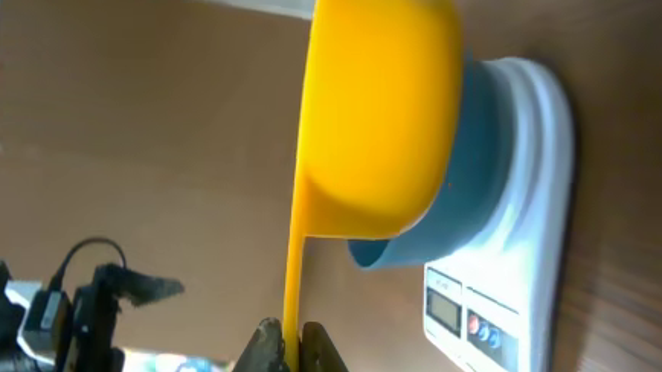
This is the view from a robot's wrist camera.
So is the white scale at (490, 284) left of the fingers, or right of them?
right
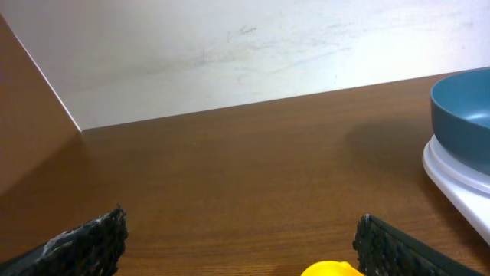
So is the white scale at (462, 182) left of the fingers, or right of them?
right
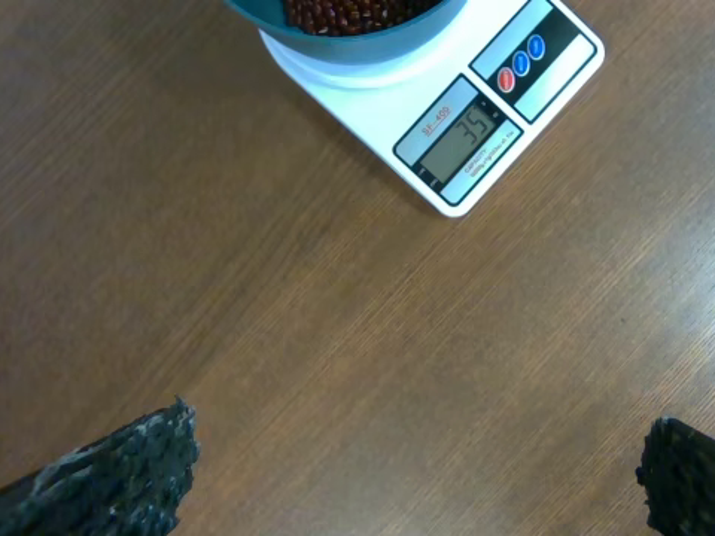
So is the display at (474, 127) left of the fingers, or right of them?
right
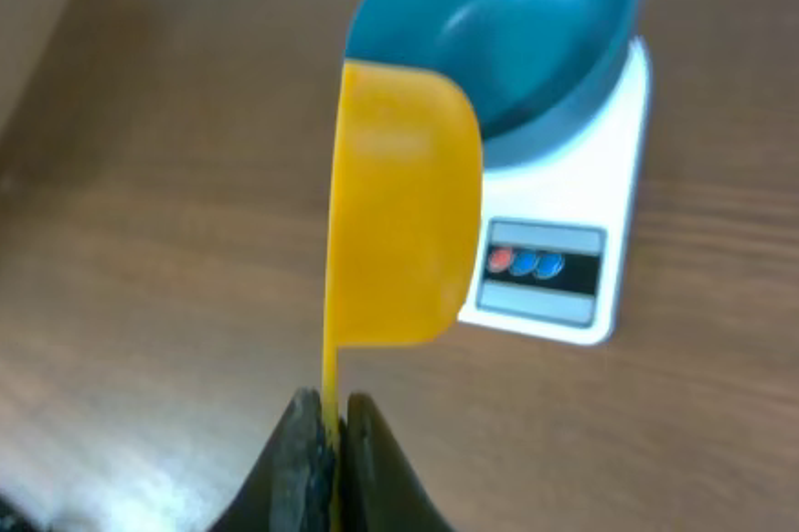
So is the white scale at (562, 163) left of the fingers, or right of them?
right
